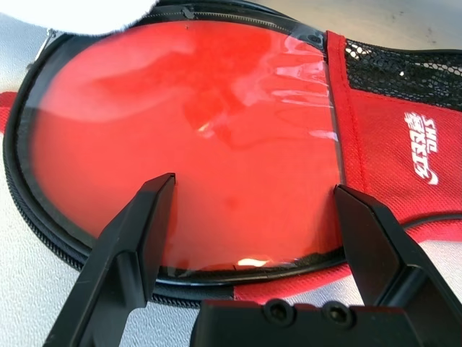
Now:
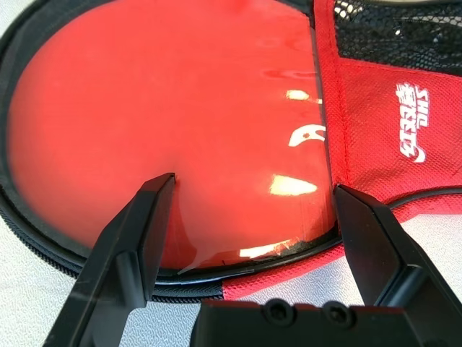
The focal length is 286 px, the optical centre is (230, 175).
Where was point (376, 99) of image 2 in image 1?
[387, 123]
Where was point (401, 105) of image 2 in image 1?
[411, 130]
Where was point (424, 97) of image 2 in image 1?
[431, 125]
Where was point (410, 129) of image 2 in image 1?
[421, 153]
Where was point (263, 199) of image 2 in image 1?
[272, 201]
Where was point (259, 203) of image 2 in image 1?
[268, 204]
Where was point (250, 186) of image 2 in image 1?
[261, 187]
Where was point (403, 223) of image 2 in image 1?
hidden
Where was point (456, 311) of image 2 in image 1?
on the gripper
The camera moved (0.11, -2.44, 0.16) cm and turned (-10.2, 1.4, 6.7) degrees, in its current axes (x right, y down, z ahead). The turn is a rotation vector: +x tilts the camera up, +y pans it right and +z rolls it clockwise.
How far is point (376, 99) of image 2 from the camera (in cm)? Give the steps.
Match in image 1: (387, 123)
Lens distortion: small
With the camera's turn undone = (387, 123) rotated by (10.2, -1.4, -6.7) degrees = (376, 50)
Parallax in y = 50 - 99 = -49 px
Pixels from centre = 50 - 175 = -125 px
Depth = (focal length · move down - pixels from centre · move ahead) / parallax = (286 · (-2.44) - (-125) · 0.16) / (-49) = (-697.84 - (-20)) / (-49) = -677.84 / (-49) = 13.8 cm
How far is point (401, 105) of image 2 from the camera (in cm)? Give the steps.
Match in image 1: (411, 130)
Lens distortion: small
With the camera's turn undone = (411, 130) rotated by (10.2, -1.4, -6.7) degrees = (401, 55)
Parallax in y = 55 - 105 = -50 px
Pixels from centre = 55 - 175 = -120 px
Depth = (focal length · move down - pixels from centre · move ahead) / parallax = (286 · (-2.44) - (-120) · 0.16) / (-50) = (-697.84 - (-19.2)) / (-50) = -678.64 / (-50) = 13.6 cm
